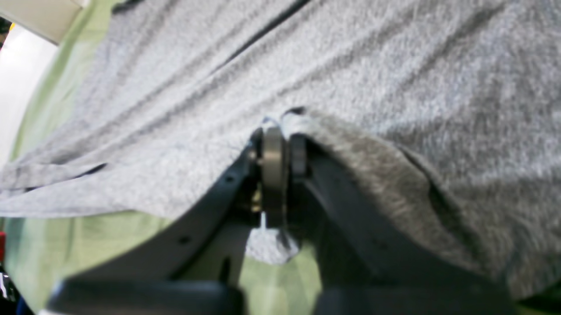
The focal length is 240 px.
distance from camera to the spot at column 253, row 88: 24.5 centimetres
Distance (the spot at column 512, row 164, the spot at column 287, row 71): 18.1 centimetres
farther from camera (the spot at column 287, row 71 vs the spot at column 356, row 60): the spot at column 287, row 71
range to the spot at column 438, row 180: 13.8 centimetres
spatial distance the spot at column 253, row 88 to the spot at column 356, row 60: 10.3 centimetres
